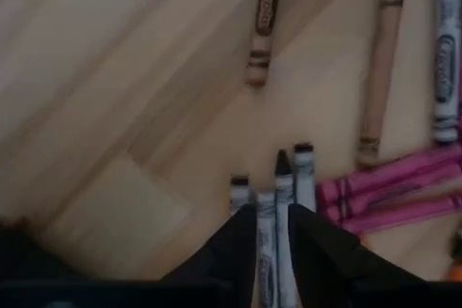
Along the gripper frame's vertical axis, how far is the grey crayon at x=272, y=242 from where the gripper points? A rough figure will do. Move 1 in down.
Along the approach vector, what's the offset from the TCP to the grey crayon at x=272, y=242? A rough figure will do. Around 1 in forward.
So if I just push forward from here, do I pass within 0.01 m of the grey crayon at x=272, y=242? nope
